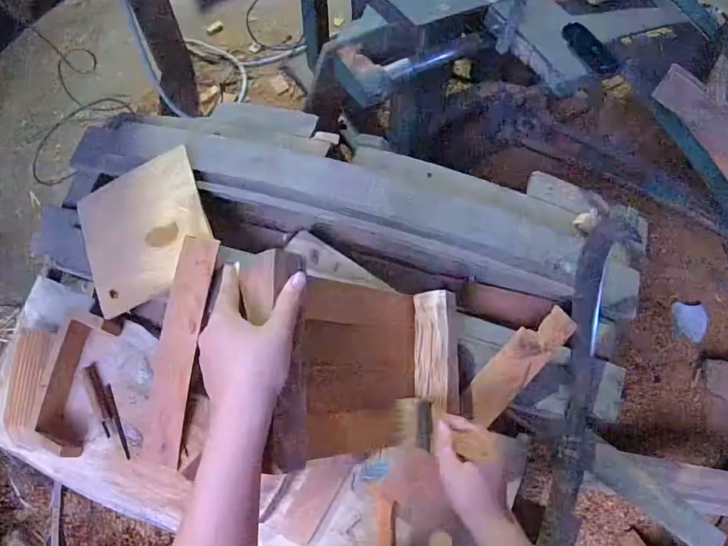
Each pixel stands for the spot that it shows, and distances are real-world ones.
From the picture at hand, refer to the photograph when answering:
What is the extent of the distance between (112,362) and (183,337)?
6.12 inches

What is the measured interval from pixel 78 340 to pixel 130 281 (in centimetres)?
14.4

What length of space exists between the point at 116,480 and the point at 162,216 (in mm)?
386

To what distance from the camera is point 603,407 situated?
0.596 metres

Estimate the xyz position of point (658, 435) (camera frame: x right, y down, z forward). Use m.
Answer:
(0.884, 0.453, 1.178)

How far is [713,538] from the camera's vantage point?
55.9 cm

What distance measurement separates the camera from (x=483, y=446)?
0.412 meters

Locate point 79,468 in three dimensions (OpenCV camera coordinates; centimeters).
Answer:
(-43.5, 26.9, 58.2)

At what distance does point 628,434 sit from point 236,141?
1.291 metres

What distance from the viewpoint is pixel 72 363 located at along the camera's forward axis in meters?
0.629

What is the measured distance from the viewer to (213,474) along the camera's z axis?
11.54 inches

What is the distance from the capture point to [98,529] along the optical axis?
1129mm

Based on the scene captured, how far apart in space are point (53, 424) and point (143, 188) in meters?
0.378

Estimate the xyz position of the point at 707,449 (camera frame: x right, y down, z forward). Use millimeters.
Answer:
(1050, 492, 1113)

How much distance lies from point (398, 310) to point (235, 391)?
298mm

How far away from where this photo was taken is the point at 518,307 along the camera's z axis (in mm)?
736

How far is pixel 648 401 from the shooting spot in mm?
1244

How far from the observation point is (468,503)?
39.8 centimetres
